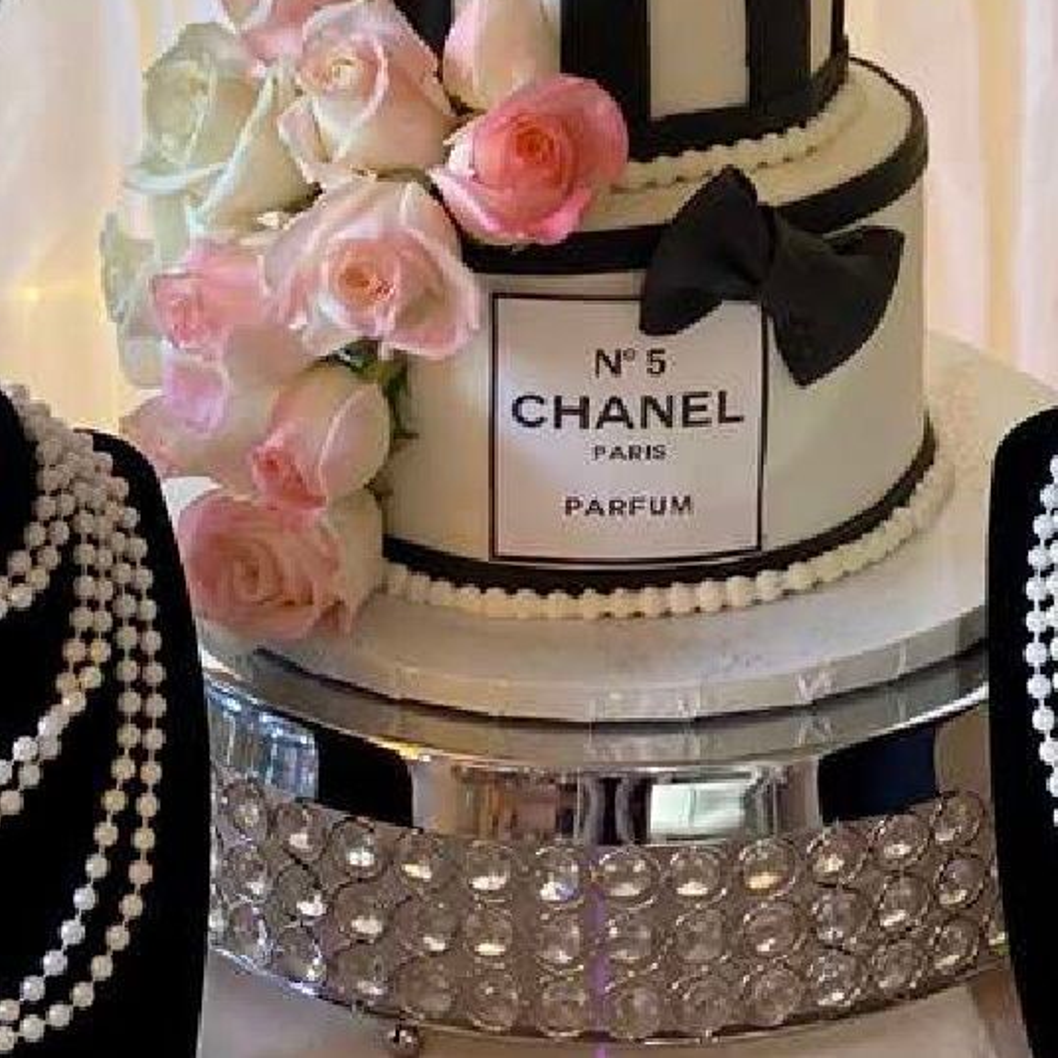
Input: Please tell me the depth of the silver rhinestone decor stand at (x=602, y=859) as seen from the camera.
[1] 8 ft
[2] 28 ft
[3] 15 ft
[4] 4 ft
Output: 4
